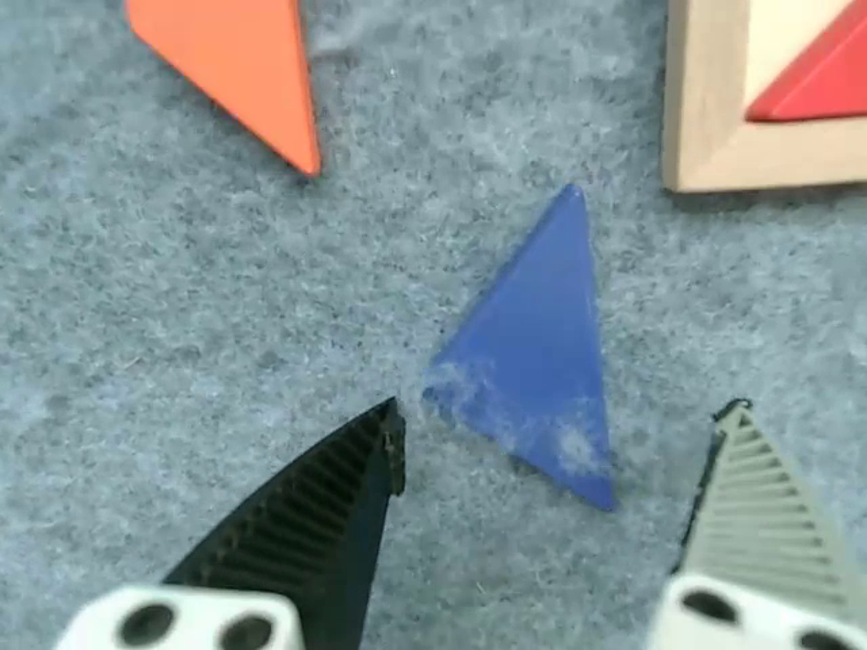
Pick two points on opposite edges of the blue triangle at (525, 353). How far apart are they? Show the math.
Actual size ≈ 3.1 cm
Edges: (432, 362), (599, 346)
Size in pixels = sqrt((599 - 432)^2 + (362 - 346)^2) = 168 px
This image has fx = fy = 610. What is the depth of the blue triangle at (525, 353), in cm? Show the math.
Depth = focal length * actual size / size in pixels = 610 * 3.1 / 168 = 11.3 cm
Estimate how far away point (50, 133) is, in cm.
11.0
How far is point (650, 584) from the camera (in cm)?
14.2
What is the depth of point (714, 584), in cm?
7.4
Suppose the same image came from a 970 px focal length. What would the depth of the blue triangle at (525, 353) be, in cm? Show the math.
Depth = focal length * actual size / size in pixels = 970 * 3.1 / 168 = 17.9 cm
